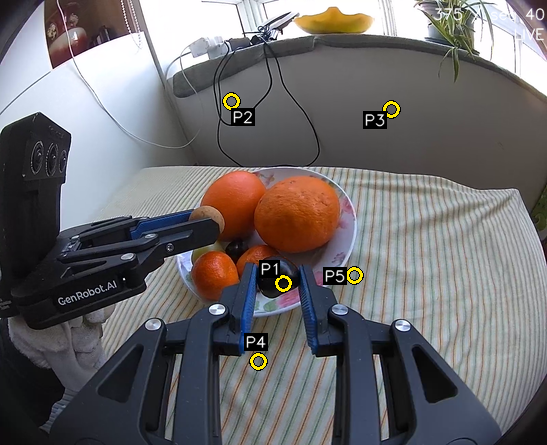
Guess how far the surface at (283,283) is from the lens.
11.3 centimeters.
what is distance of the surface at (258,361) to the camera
13.7 centimeters.
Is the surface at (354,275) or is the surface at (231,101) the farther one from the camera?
The surface at (231,101).
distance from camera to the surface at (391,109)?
34.8 centimeters.
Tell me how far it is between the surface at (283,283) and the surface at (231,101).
49.7 centimeters.
